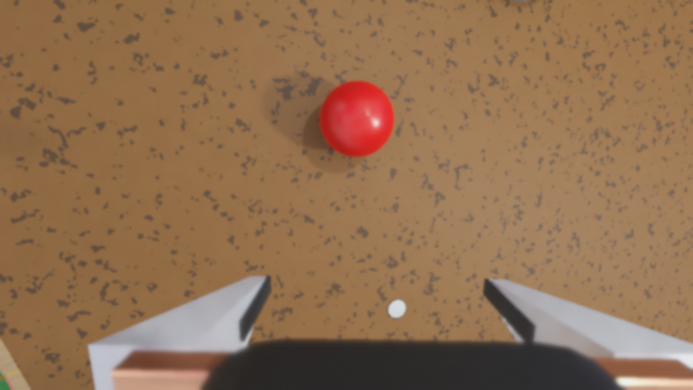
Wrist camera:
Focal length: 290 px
how far the ball at (356,118) from gripper fingers
Answer: 15.7 cm away.
left/right + up/down from the gripper's centerline to the coin at (396,308)
Answer: 4.3 cm to the right and 13.4 cm down.
Does the end effector need a leftward or rightward shift to align with the spot at (74,340)?
Answer: Left, judging by the image.
how much do we shift the wrist sideways to center the fingers on the spot at (108,290)
Answer: 22.5 cm to the left to line up with the spot at (108,290).
Going by the picture from the wrist, should the gripper shift up or shift down to point at the spot at (109,174)?
Answer: Camera frame says up.
